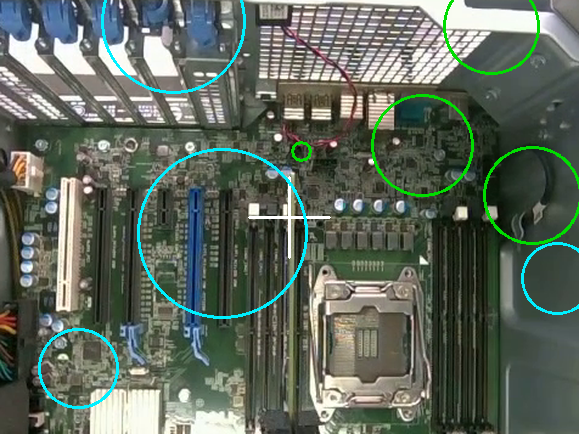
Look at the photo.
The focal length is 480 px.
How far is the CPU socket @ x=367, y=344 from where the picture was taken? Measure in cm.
31.6 centimetres
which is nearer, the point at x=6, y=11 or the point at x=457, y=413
the point at x=6, y=11
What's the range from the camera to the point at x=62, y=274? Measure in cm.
29.5 centimetres
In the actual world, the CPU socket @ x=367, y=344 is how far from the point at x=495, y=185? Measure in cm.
14.1 centimetres
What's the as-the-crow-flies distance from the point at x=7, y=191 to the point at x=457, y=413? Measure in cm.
32.7 centimetres
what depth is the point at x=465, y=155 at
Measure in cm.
33.9 centimetres
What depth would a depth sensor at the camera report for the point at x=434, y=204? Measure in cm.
33.2 centimetres
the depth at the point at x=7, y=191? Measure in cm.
29.5 centimetres
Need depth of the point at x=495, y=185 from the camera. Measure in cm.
33.7 centimetres
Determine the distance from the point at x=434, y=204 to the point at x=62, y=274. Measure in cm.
25.0 centimetres
